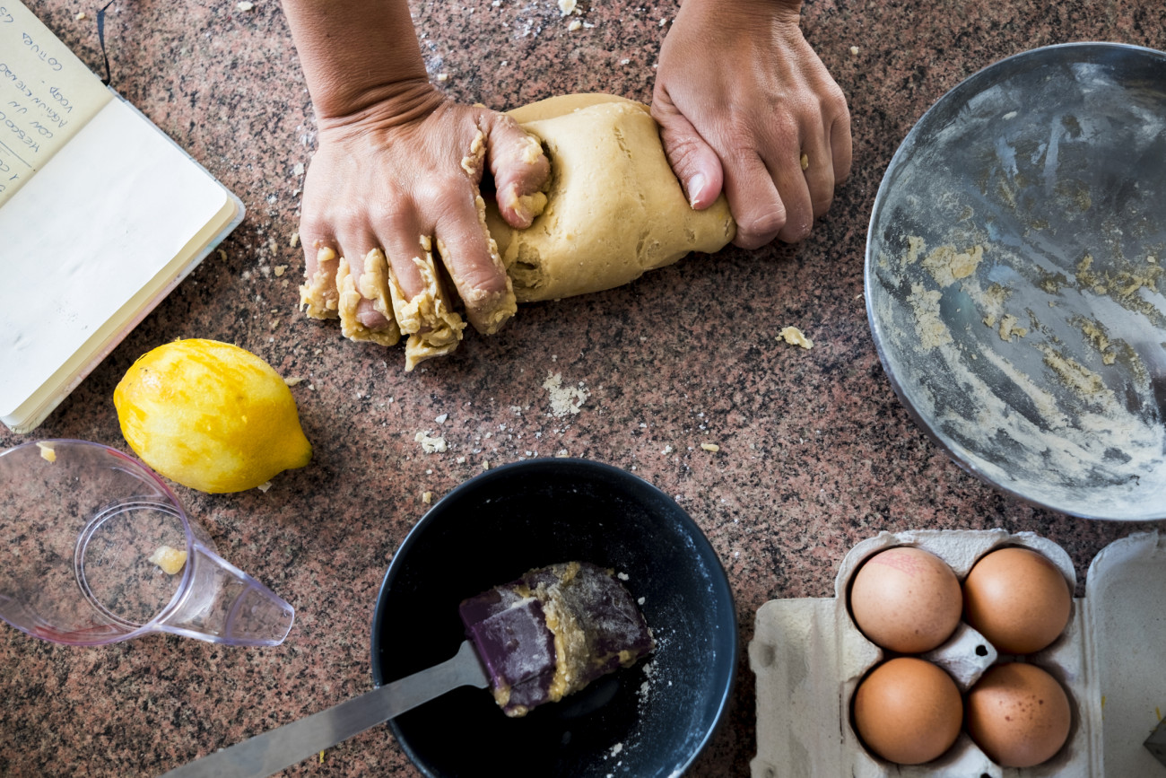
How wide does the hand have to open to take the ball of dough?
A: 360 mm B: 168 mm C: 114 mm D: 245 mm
C: 114 mm

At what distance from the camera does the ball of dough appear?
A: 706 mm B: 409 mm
B: 409 mm

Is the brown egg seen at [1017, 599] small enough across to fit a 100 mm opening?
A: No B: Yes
B: Yes

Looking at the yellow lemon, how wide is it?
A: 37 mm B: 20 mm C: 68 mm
C: 68 mm

